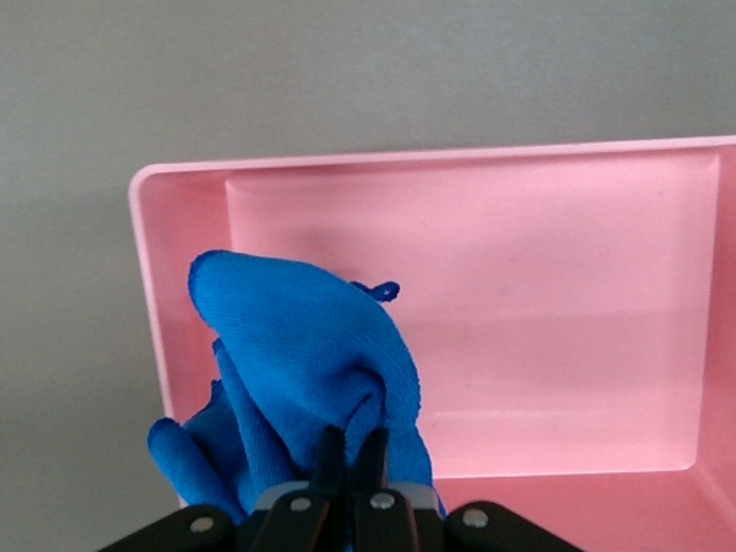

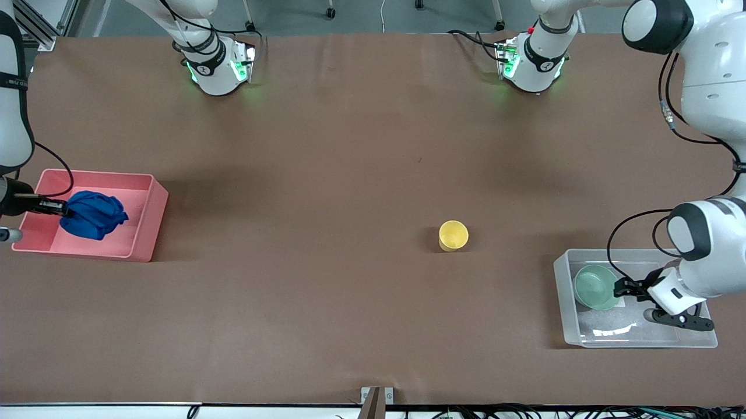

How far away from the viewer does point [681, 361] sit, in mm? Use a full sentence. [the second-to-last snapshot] From where the picture was taken, point [681, 361] is about 359 mm away.
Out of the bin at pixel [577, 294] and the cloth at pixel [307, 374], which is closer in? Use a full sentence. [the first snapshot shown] The nearer to the camera, of the bin at pixel [577, 294] and the cloth at pixel [307, 374], is the cloth.
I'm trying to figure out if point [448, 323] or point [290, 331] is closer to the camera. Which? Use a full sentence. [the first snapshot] Between point [448, 323] and point [290, 331], the one more in the foreground is point [290, 331].
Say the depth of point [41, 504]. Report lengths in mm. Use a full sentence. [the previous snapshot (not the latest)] The camera is separated from point [41, 504] by 423 mm.
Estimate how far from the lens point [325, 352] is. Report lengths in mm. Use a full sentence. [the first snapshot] The camera sees point [325, 352] at a depth of 153 mm.
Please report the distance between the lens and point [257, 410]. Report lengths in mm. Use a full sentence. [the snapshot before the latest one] The distance between the lens and point [257, 410] is 163 mm.
